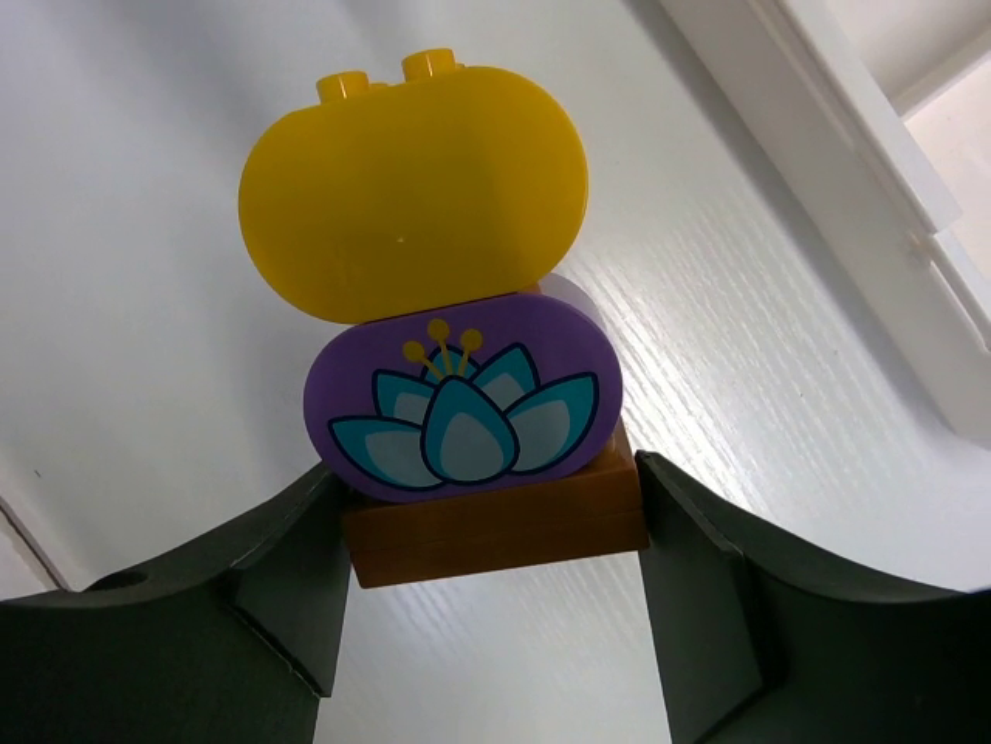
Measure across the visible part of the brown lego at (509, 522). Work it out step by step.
Physical span ≈ 6.2 cm
Endpoints: (355, 567), (637, 485)
Apparent span = √((637 − 355)² + (567 − 485)²) = 294 px
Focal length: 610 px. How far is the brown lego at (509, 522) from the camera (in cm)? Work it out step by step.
Depth = focal length × physical span ÷ apparent span = 610 × 6.2 ÷ 294 = 12.9 cm
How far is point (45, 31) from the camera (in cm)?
19.1
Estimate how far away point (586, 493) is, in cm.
12.1
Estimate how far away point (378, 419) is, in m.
0.12
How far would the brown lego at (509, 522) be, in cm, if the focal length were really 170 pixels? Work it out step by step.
Depth = focal length × physical span ÷ apparent span = 170 × 6.2 ÷ 294 = 3.6 cm
